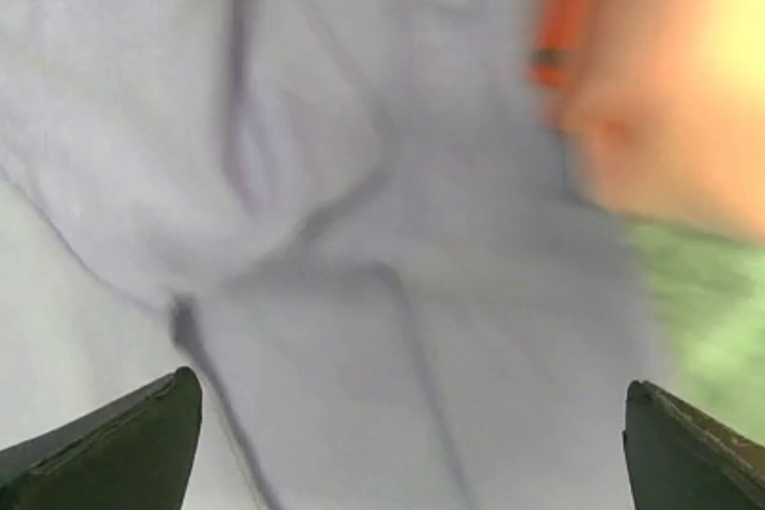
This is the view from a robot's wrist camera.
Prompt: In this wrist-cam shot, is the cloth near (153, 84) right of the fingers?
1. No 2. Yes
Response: 1. No

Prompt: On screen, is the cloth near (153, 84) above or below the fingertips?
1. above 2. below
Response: 1. above

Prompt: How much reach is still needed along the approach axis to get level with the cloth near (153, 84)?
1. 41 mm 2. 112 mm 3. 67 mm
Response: 2. 112 mm

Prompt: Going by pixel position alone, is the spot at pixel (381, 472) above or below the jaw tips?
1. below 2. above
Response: 1. below

